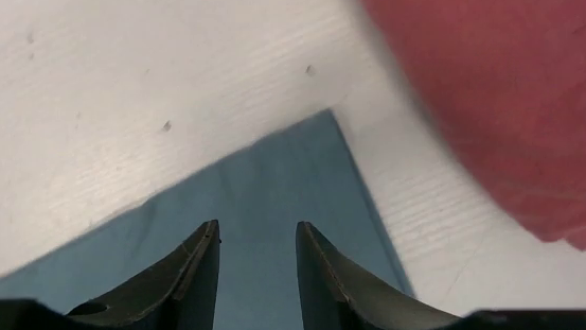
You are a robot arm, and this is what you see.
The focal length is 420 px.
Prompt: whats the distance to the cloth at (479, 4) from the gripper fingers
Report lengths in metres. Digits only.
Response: 0.111

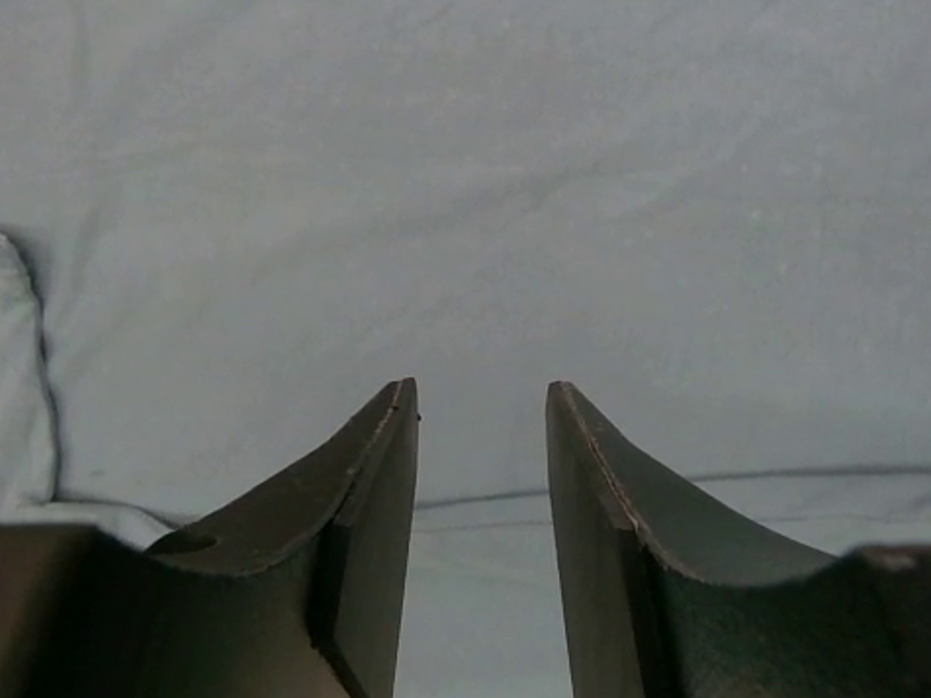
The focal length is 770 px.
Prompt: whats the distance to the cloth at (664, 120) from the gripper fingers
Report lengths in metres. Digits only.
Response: 0.200

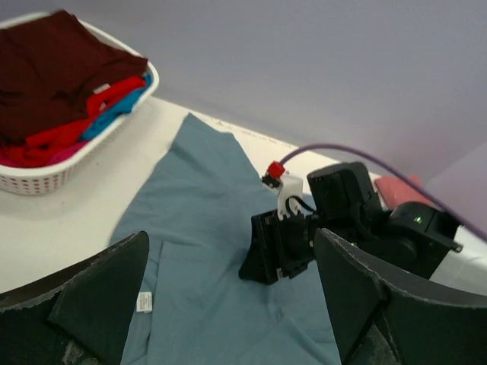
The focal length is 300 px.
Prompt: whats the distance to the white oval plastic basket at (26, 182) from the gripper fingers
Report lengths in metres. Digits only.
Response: 0.358

